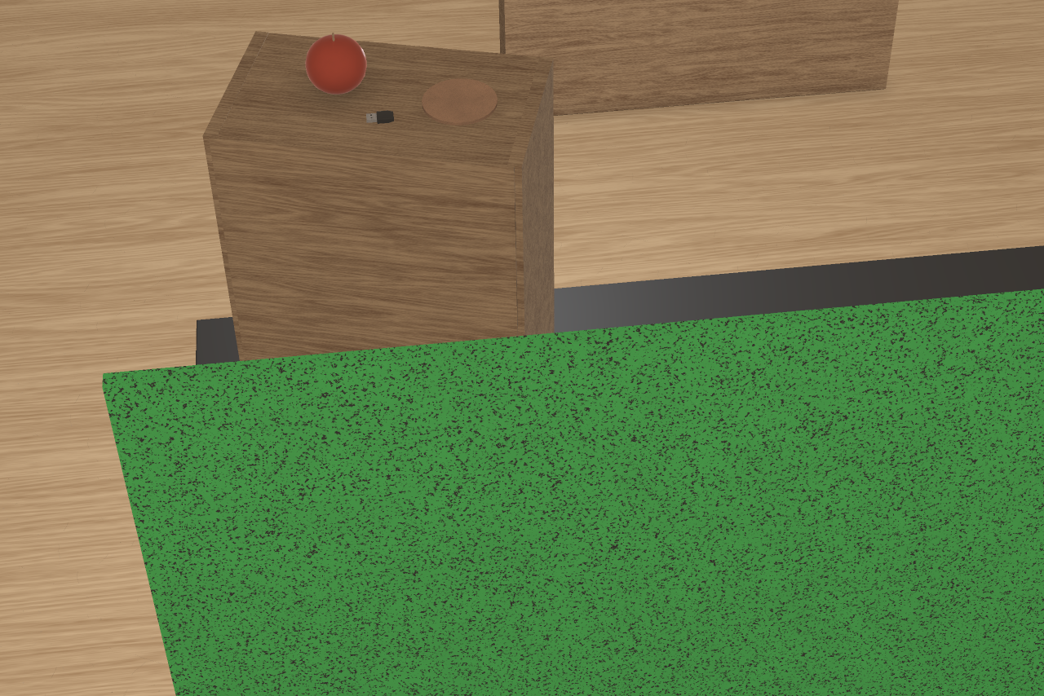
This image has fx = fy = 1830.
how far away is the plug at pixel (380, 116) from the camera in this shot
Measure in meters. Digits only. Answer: 2.11
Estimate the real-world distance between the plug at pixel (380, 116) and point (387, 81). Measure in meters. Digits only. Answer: 0.08
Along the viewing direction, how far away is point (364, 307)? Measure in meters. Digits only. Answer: 2.24
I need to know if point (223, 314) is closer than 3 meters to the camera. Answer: no
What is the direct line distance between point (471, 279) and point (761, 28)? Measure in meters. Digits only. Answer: 2.17
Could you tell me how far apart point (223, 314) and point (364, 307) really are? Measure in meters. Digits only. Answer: 1.59
